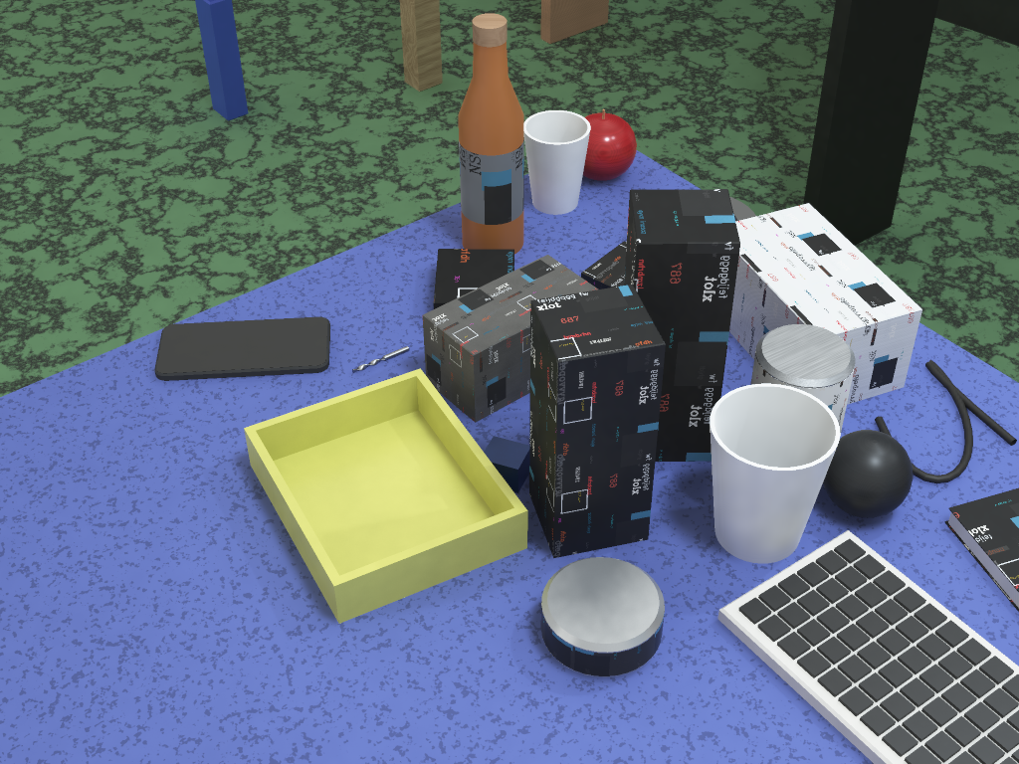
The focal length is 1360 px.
**Question:** how far away is the cup at pixel (764, 494) from the camera in this shot
**Answer:** It's roughly 94.9 centimeters from the lens.

**Question:** How far from the cup at pixel (764, 494) is the can at pixel (602, 617)?
**Answer:** I'd say 14.2 centimeters.

**Question:** What depth would a depth sensor at the camera report for the spot at (986, 732)?
**Answer:** Around 88.0 centimeters.

**Question:** does the spot at (737, 348) sit closer to the lens than the can at pixel (602, 617) does
**Answer:** no

**Question:** Which of the ball at pixel (869, 474) and the spot at (294, 353) is at the front, depth-wise?
**Answer:** The closer one is the ball at pixel (869, 474).

**Question:** Can you tell how far the spot at (327, 218) is from the camera?
**Answer:** About 282.5 centimeters from the camera.

**Question:** If I'm looking through this camera, how far away is the spot at (489, 513)?
**Answer:** Roughly 104.5 centimeters.

